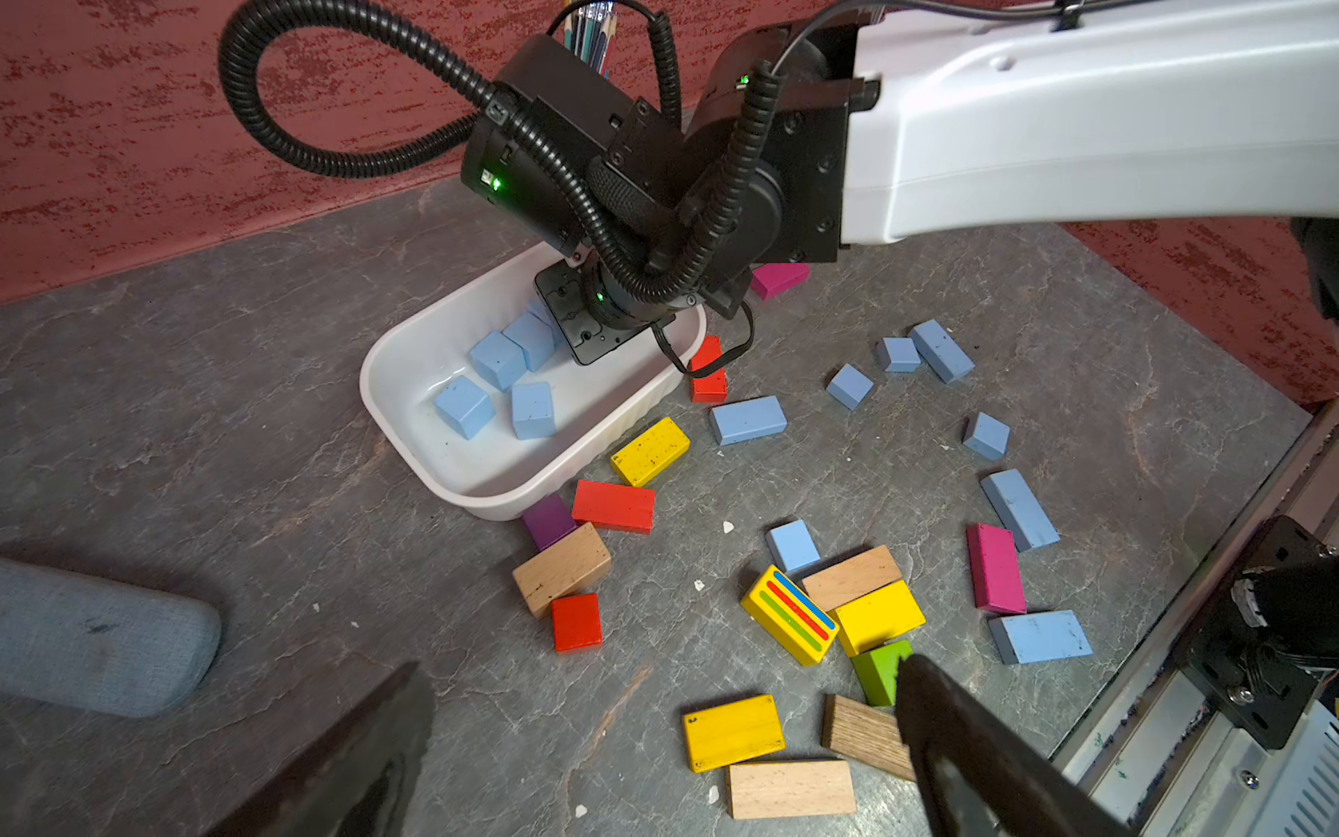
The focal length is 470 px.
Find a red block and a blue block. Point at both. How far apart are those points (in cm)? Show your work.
Red block: at (616, 507), depth ~ 35.1 cm
Blue block: at (1011, 498), depth ~ 38.8 cm
Gap across the image ~ 32.3 cm
Depth gap = 38.8 - 35.1 = 3.7 cm
Distance = sqrt(gap across the image**2 + depth gap**2) = sqrt(32.3**2 + 3.7**2) = 32.5 cm
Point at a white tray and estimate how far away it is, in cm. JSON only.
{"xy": [495, 472], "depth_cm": 36.8}
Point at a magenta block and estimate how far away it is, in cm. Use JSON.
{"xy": [997, 579], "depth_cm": 35.3}
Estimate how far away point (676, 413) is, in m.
0.41
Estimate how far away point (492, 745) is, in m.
0.29
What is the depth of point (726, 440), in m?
0.40
